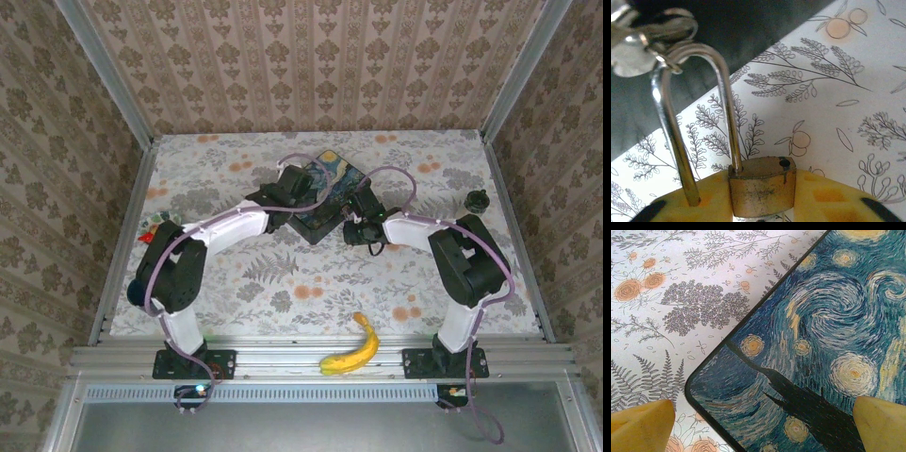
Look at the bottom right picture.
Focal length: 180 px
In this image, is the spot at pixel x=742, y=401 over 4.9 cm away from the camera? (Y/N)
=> Y
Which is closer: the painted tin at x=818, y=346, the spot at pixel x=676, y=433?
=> painted tin at x=818, y=346
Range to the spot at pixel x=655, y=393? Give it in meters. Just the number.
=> 0.213
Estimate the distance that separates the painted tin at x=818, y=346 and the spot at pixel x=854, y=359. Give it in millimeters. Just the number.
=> 26
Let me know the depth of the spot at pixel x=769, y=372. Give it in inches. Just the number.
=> 5.0
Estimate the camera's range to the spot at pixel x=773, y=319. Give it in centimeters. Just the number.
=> 14.1
